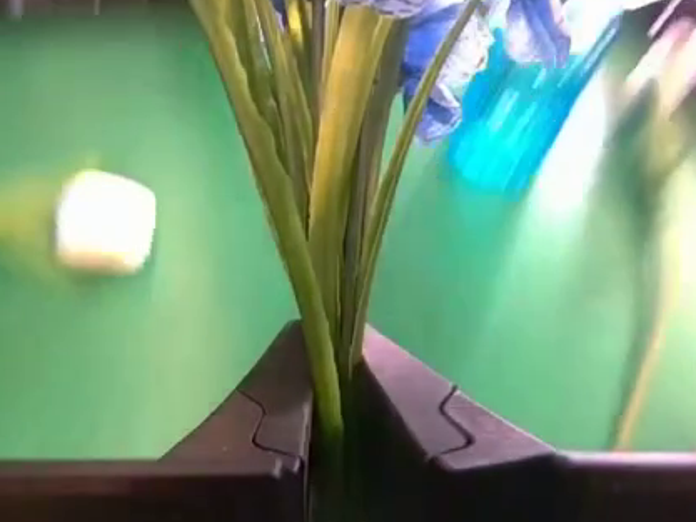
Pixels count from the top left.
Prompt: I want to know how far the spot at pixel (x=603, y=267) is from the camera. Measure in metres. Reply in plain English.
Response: Judging by eye, the spot at pixel (x=603, y=267) is 0.324 m from the camera.

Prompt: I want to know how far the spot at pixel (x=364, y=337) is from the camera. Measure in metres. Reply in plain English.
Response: Judging by eye, the spot at pixel (x=364, y=337) is 0.096 m from the camera.

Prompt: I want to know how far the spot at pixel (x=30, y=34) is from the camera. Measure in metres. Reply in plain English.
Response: Judging by eye, the spot at pixel (x=30, y=34) is 0.416 m from the camera.

